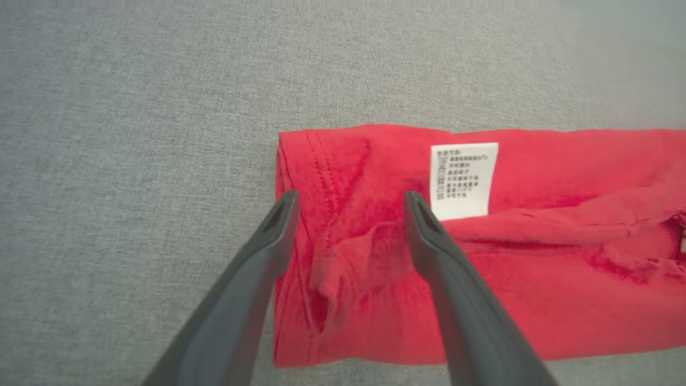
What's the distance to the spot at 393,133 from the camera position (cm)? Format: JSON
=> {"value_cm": 13.5}
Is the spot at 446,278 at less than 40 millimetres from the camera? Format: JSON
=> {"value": false}
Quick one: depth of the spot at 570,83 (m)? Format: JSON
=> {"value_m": 0.221}
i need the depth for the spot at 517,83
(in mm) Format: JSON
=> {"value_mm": 202}
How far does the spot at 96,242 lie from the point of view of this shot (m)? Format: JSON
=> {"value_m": 0.107}
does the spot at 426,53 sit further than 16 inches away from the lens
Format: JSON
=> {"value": false}
